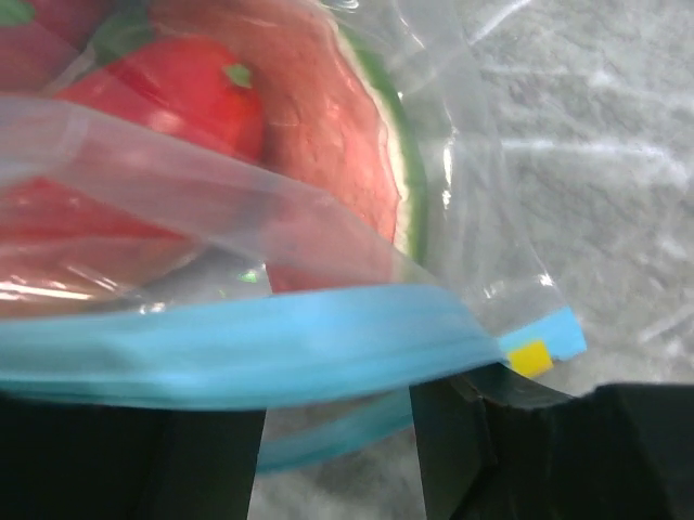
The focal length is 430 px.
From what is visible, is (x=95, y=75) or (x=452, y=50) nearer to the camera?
(x=95, y=75)

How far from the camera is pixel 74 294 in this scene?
13.3 cm

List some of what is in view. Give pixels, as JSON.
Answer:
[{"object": "teal zip strip", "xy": [239, 351]}]

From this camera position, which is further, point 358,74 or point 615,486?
point 358,74

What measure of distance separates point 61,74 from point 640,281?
0.695 ft

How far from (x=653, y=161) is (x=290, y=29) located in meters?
0.145

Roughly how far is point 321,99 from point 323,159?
0.023 metres

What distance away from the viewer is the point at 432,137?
16.1cm

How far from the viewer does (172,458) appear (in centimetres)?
6.3

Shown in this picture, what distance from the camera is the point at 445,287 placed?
0.158 meters

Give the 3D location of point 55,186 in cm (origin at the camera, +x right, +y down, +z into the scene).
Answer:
(-8.8, -2.1, 12.4)

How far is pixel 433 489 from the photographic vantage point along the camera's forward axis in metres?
0.087

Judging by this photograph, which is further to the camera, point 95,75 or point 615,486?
point 95,75

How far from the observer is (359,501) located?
0.511 feet

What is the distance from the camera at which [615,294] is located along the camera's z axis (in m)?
0.157

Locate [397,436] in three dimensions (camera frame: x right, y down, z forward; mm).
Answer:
(15, 66, 156)

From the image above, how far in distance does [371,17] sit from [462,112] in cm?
5.1

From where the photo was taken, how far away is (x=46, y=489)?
0.043 meters
